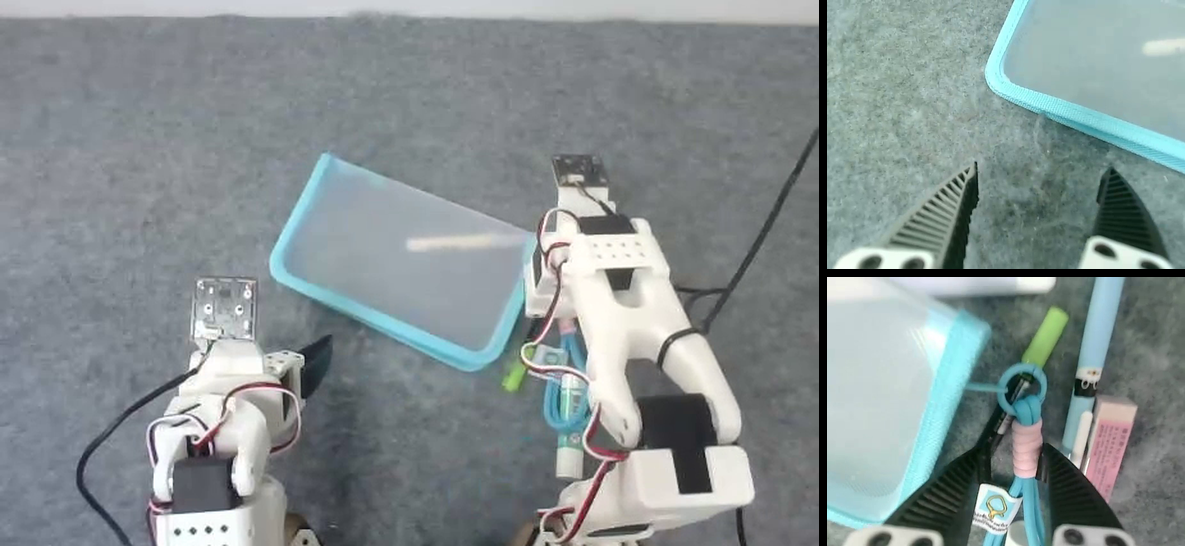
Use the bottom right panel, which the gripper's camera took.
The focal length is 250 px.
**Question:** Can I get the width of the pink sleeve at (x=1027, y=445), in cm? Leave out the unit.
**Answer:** 1.4

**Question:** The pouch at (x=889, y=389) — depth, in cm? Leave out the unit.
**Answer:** 12.5

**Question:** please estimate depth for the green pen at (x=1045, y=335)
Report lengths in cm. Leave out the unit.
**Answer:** 11.4

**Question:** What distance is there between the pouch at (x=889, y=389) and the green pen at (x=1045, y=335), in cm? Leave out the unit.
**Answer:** 8.0

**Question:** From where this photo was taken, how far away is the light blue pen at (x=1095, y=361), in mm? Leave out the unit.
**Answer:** 114

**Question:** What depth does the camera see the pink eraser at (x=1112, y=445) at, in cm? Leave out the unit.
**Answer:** 12.4

